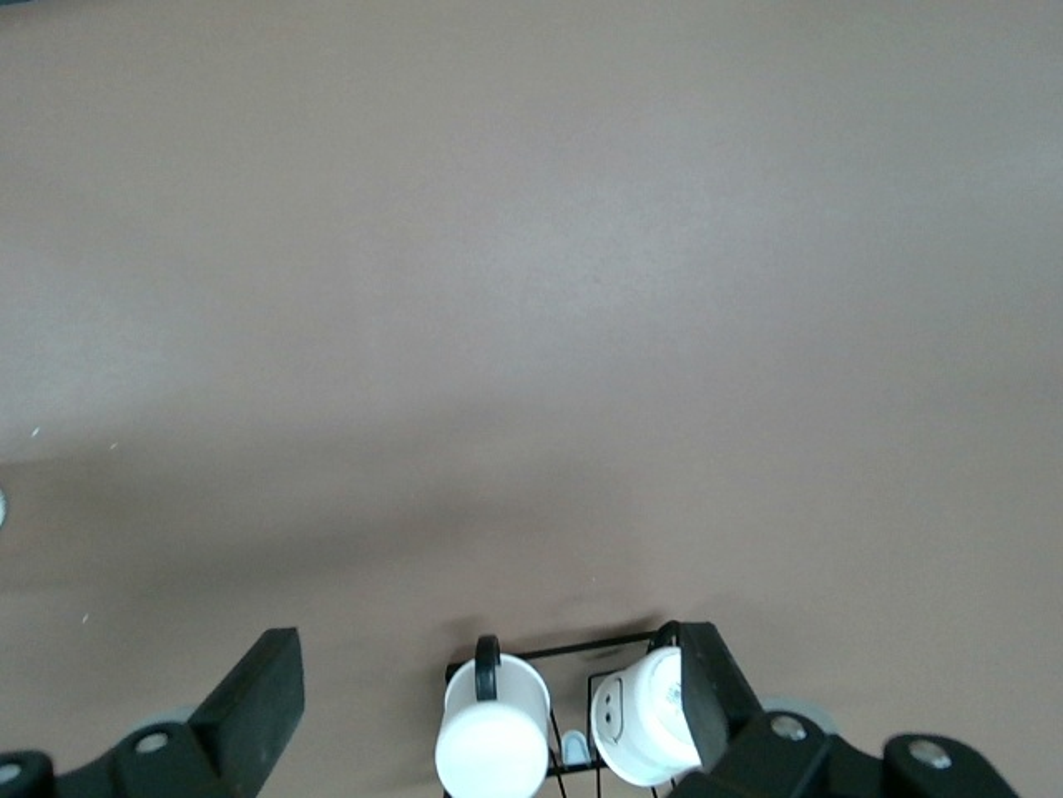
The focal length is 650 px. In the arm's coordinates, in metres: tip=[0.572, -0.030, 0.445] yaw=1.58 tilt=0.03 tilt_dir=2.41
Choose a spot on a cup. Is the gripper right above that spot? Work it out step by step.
Cup: pixel (492, 748)
Spot straight below the gripper: (511, 419)
Gap right in the image ≈ -0.017 m
Gap up in the image ≈ -0.238 m
Image right, in the arm's axes = (cos(yaw), sin(yaw)) = (cos(1.58), sin(1.58)) = (-0.009, 1.000)
Image up, in the arm's axes = (-sin(yaw), cos(yaw)) = (-1.000, -0.009)
Move = gap right × image right + gap up × image up = -0.017 × (-0.009, 1.000) + (-0.238) × (-1.000, -0.009) = (0.238, -0.015) m
Target = tip + move = (0.572, -0.030) + (0.238, -0.015) = (0.810, -0.045) m
Distance to move = √(0.238² + (-0.015)²) = 0.238 m
Lined up (within 0.02 m)? 0.238 ≥ 0.02, so no
